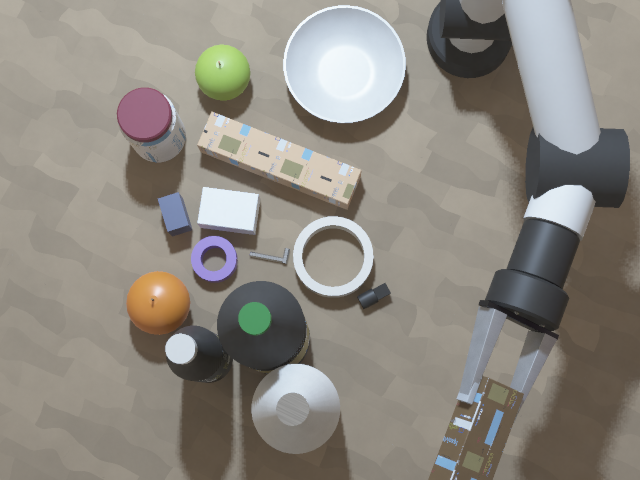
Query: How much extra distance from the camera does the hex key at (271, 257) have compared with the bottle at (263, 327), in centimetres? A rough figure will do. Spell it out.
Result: thirty-two centimetres
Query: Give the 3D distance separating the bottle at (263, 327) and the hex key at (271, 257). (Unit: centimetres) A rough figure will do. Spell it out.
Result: thirty-two centimetres
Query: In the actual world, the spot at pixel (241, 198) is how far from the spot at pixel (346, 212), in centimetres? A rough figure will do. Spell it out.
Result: thirteen centimetres
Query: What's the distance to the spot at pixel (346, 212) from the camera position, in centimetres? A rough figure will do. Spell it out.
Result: one hundred twenty-eight centimetres
